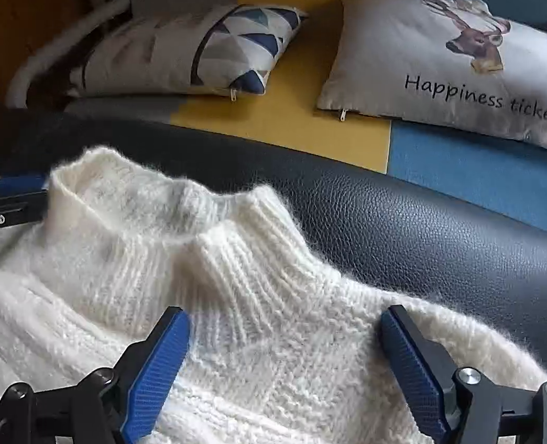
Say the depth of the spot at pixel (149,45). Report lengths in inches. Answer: 21.2 in
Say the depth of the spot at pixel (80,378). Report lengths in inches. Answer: 3.6 in
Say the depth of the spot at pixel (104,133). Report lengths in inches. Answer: 9.3 in
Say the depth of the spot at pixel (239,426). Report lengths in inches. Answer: 3.5 in
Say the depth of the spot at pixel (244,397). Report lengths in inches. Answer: 3.8 in
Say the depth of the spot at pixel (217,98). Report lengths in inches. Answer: 22.0 in
